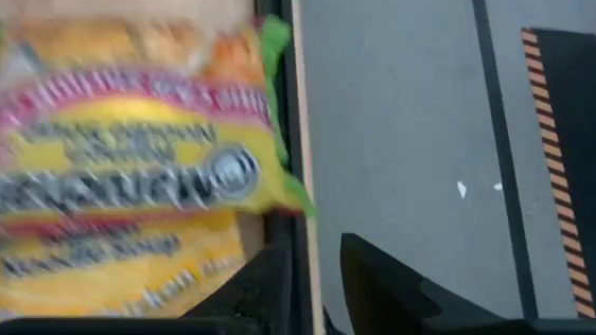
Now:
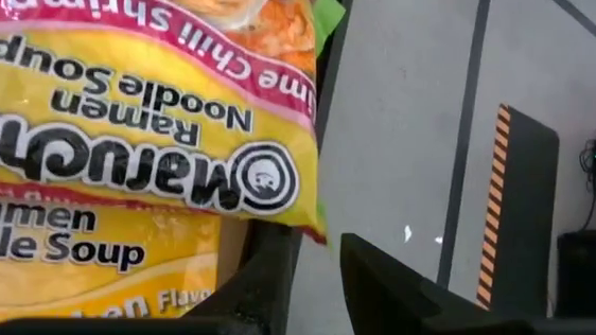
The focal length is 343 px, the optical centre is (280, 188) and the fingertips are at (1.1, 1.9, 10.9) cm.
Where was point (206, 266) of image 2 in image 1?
[230, 239]
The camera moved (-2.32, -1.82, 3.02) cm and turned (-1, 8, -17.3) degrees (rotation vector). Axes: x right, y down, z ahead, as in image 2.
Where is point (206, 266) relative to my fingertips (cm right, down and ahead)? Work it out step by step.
In image 1: (230, 239)
Lens distortion: small
Without the rotation = (230, 239) rotated by (1, -8, 17.3) degrees = (168, 210)
Shift in y = 210 - 266 = -56 px
Pixels from centre = 210 - 188 = 22 px
Depth = (focal length · move down - pixels from centre · move ahead) / shift = (343 · (-1.82) - 22 · 3.02) / (-56) = (-624.26 - 66.44) / (-56) = -690.7 / (-56) = 12.3 cm
Right of the camera = (x - centre x) · depth / focal length = (206 - 280) · 12.3 / 343 = -2.7 cm
Down from the camera = (y - centre y) · depth / focal length = (266 - 188) · 12.3 / 343 = 2.8 cm
Offset = (right, down, depth) - fingertips = (-2.7, 2.8, 12.3) - (1.1, 1.9, 10.9) = (-3.8, 0.9, 1.4) cm
Would the fingertips close on that exact spot? maybe
